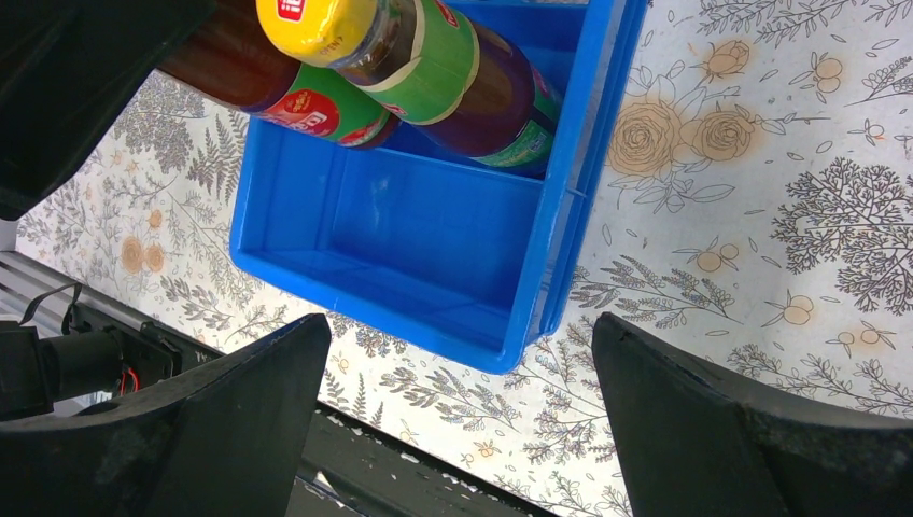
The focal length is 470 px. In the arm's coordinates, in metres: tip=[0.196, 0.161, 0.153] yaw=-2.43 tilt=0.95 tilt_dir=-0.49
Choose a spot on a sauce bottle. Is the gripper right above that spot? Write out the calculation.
Sauce bottle: pixel (226, 61)
Spot straight below the gripper: (525, 302)
Gap right in the image ~ -0.080 m
Gap up in the image ~ 0.091 m
Image right, in the arm's axes = (cos(yaw), sin(yaw)) = (cos(-2.43), sin(-2.43)) = (-0.757, -0.653)
Image up, in the arm's axes = (-sin(yaw), cos(yaw)) = (0.653, -0.757)
Move = gap right * image right + gap up * image up = -0.080 * (-0.757, -0.653) + 0.091 * (0.653, -0.757) = (0.120, -0.017) m
Target = tip + move = (0.196, 0.161) + (0.120, -0.017) = (0.316, 0.144) m
Length of the move = sqrt(0.120**2 + (-0.017)**2) = 0.121 m
Lined up (within 0.02 m)? 0.121 >= 0.02, so no
